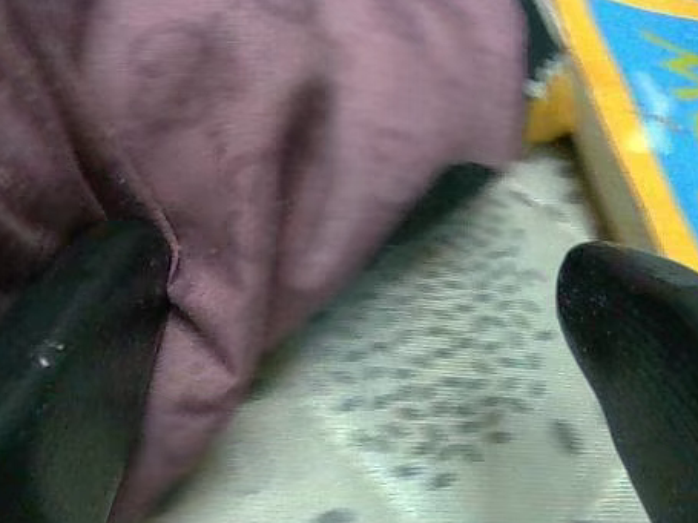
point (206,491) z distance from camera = 118 mm
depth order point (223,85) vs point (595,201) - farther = point (595,201)
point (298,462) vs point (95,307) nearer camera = point (95,307)
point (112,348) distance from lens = 75 mm
